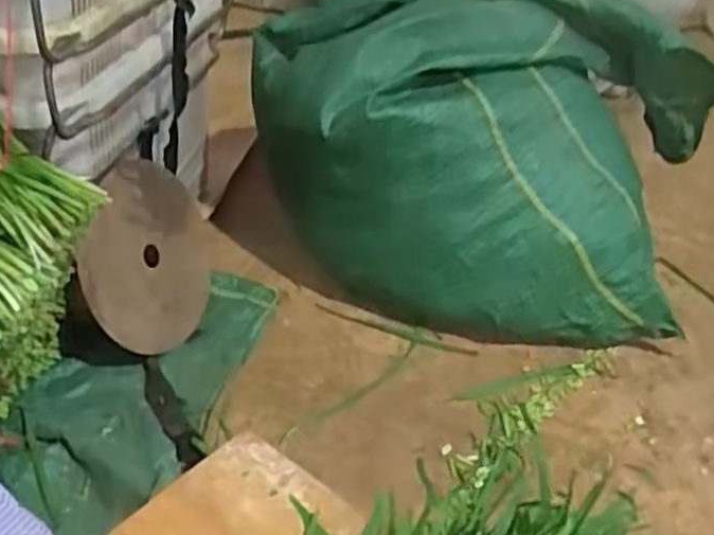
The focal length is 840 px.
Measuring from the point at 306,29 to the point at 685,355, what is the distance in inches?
27.12

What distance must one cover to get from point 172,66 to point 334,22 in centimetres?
24.6

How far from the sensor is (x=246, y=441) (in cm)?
61.9

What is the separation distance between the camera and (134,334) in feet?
3.289

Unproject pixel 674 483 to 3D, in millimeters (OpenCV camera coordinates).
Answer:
(380, 259, 1004)

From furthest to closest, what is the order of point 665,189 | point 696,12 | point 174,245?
point 696,12, point 665,189, point 174,245

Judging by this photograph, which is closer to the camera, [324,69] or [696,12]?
[324,69]

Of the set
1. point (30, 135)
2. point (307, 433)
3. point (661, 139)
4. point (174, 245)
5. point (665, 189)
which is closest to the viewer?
point (30, 135)

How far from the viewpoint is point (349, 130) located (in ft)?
3.446

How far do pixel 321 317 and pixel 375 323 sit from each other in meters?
0.077

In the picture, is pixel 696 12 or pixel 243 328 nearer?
pixel 243 328

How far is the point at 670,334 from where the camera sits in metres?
1.141

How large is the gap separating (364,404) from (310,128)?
0.362 meters

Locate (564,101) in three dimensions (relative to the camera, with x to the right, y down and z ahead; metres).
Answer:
(0.274, -0.220, 1.102)

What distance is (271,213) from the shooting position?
4.871 ft

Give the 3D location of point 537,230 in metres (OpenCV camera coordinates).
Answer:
(0.235, -0.048, 1.088)

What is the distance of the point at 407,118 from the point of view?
3.399ft

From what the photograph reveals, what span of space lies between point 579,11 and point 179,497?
0.889m

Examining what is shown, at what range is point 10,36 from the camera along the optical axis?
0.828 meters

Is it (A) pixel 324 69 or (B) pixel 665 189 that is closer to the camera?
(A) pixel 324 69

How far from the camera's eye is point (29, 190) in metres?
0.779

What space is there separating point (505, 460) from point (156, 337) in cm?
44.8

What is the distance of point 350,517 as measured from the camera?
0.569 m
